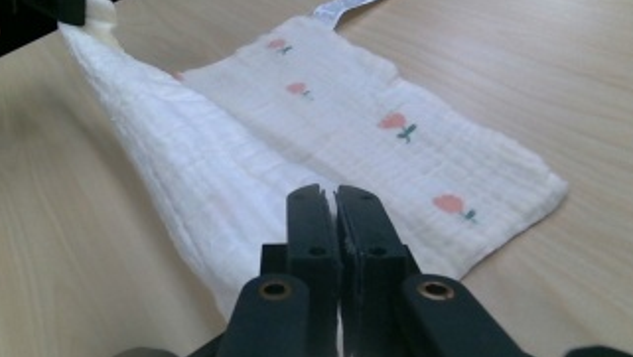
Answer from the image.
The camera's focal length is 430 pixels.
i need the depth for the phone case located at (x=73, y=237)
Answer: I can't tell, because I don't see any phone case.
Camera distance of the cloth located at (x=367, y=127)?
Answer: Its depth is about 0.284 m.
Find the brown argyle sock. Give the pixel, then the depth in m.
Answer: No brown argyle sock in view, so I can't say.
